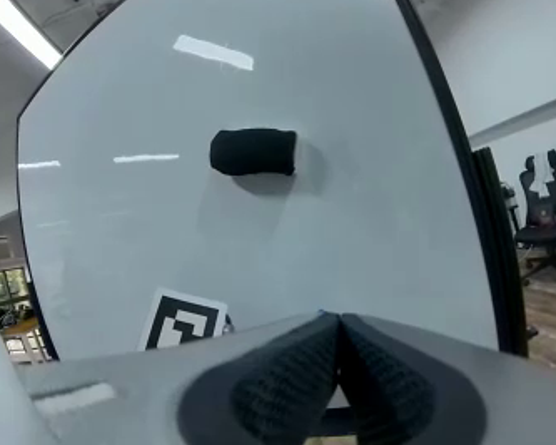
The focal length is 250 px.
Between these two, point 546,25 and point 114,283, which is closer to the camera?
point 114,283

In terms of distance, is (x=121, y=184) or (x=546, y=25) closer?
(x=121, y=184)

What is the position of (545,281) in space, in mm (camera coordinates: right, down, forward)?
(2210, 612, 1390)

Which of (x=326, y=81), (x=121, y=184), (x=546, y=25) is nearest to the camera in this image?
(x=326, y=81)

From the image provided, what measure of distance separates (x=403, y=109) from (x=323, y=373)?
29.0cm

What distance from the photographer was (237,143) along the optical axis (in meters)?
0.305

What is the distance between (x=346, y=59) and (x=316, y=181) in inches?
6.64

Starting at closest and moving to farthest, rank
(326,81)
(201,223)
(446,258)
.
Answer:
(446,258)
(326,81)
(201,223)

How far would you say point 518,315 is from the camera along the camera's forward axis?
0.729 ft

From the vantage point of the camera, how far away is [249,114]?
33.8 centimetres

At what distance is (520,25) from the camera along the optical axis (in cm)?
119.3

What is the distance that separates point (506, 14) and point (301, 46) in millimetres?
2885

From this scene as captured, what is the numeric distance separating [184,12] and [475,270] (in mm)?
625

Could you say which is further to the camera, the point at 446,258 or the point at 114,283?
the point at 114,283

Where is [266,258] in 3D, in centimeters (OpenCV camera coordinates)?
(-1.6, 4.9, 35.0)

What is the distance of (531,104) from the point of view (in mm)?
1422

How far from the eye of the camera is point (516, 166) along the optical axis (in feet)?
6.004

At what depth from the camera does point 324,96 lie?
0.296 meters

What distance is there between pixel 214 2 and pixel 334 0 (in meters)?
0.216

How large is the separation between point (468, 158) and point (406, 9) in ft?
0.733

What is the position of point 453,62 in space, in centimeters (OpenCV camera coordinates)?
(202.0, -190.5, 214.1)

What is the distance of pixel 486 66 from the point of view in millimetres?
1739

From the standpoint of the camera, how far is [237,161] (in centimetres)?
31.4
